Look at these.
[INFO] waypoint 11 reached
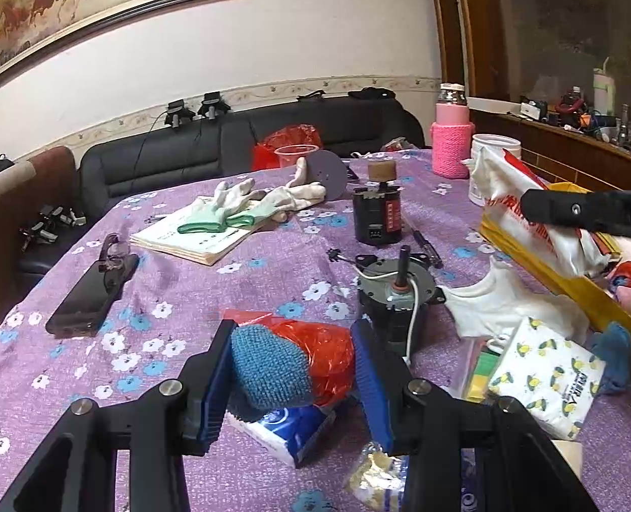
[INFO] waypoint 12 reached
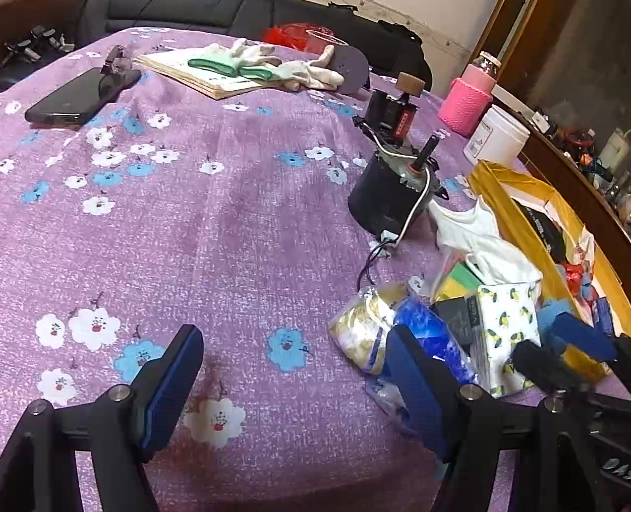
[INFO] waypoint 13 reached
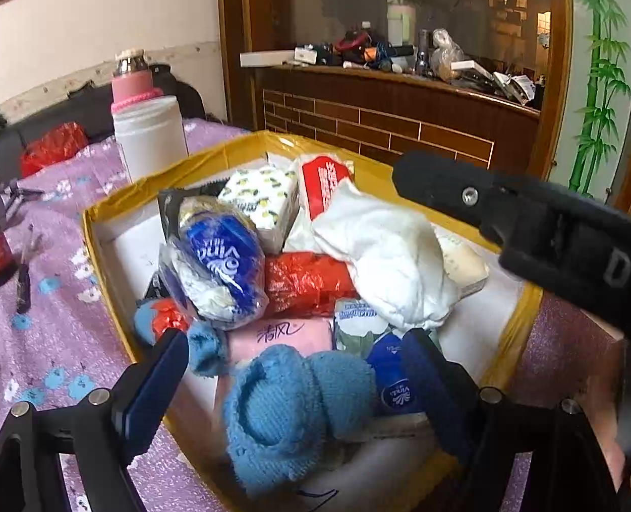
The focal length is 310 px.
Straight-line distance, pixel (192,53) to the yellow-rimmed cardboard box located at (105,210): 1647 millimeters.
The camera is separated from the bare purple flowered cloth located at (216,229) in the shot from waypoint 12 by 183 millimeters.
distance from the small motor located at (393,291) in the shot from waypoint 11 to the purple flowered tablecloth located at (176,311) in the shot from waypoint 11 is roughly 201 millimeters
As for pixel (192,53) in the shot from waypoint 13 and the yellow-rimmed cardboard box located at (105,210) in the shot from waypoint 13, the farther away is pixel (192,53) in the shot from waypoint 13.
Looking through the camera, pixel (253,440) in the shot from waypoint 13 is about 76 millimeters away.
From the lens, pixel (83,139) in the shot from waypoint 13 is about 926 millimeters away.
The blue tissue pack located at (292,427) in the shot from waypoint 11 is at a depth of 149 millimeters.
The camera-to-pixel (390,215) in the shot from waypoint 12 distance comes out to 222 millimeters.
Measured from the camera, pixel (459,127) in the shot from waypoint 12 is 535 millimeters away.
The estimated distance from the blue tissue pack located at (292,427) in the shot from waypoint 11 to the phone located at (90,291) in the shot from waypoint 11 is 289 millimeters.
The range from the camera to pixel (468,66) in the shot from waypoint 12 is 474 millimeters.
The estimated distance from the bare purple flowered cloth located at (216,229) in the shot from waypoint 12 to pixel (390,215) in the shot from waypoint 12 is 123 millimeters.
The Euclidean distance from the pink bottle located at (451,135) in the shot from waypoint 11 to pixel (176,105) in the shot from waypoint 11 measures 1407 millimeters.
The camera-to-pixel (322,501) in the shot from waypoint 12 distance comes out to 103 millimeters.
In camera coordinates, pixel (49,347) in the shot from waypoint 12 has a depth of 99 millimeters.
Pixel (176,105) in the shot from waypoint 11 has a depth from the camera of 1359 millimeters.
